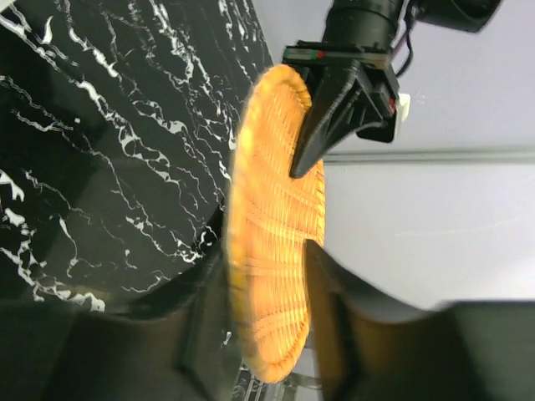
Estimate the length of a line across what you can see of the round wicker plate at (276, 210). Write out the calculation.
Actual size ≈ 16.8 cm
Edges: (269, 382), (281, 65)
Size in pixels = √((281 - 269)² + (382 - 65)²) = 317 px
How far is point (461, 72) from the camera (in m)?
0.661
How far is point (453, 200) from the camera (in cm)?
78.3
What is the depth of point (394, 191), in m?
0.851
